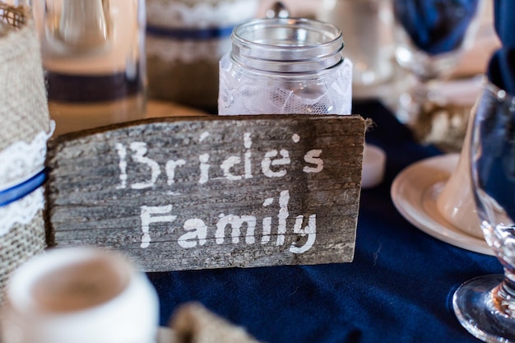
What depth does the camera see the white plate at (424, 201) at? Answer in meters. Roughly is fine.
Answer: roughly 0.63 meters
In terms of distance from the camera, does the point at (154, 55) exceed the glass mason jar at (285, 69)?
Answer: yep
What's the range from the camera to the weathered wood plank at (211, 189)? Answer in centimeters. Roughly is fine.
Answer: roughly 52 centimeters
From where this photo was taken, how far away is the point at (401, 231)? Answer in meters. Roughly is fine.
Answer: roughly 0.60 meters
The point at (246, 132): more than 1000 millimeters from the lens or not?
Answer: nope
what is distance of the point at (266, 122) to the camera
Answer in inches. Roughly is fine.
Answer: roughly 20 inches
